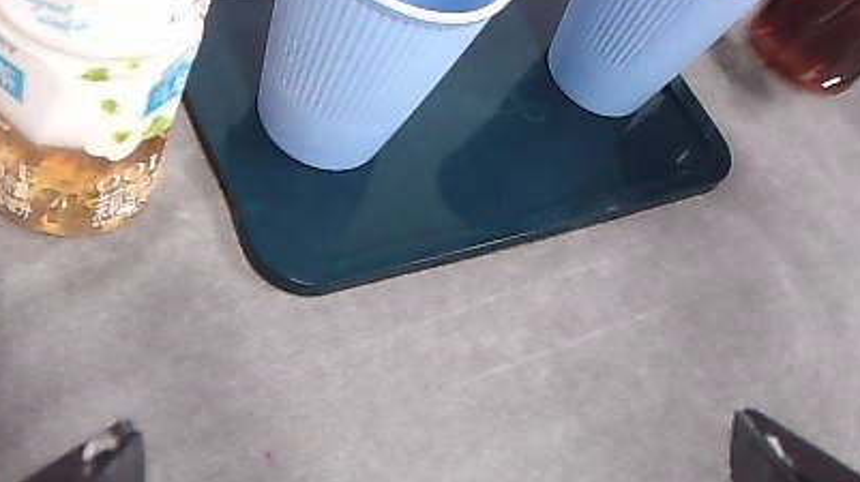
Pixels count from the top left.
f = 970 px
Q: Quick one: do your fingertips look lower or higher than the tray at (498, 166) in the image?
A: Lower.
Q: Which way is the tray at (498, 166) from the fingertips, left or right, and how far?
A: Right: 2.6 cm.
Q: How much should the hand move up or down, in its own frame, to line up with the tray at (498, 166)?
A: Down: 6.5 cm.
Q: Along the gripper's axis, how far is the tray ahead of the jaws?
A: 31.8 cm.
